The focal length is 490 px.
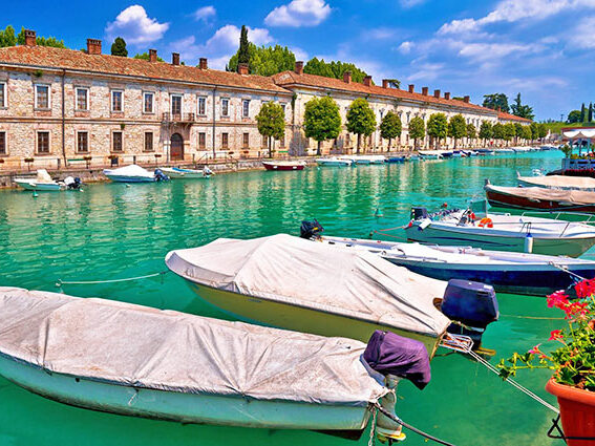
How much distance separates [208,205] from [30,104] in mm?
22162

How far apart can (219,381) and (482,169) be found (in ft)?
209

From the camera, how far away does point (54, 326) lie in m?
8.25

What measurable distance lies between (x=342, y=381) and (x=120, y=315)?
13.7 feet

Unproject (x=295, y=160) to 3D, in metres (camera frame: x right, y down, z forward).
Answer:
(-0.23, -7.82, 61.16)

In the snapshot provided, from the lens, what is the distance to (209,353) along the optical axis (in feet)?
23.9

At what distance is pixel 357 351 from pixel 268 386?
1.38 m

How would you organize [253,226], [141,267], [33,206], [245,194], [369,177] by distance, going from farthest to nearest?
[369,177]
[245,194]
[33,206]
[253,226]
[141,267]

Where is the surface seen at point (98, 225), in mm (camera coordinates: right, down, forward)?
(-9325, 98, 23513)

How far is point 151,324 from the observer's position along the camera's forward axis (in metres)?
8.17

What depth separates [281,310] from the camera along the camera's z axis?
9.87m

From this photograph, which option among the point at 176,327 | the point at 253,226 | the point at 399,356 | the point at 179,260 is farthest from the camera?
the point at 253,226

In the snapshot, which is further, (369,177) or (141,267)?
(369,177)

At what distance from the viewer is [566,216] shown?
25231 mm

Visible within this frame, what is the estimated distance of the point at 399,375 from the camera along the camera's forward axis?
664 centimetres

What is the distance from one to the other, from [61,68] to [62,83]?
1341 millimetres

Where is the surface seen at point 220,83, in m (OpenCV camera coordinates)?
(-8.58, -15.70, 55.81)

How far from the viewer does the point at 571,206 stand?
25203 mm

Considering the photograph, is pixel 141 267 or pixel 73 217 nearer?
pixel 141 267

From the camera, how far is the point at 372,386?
6.43m

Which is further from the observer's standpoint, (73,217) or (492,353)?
(73,217)

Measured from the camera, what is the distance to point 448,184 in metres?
44.7

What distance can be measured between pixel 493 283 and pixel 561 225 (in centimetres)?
667
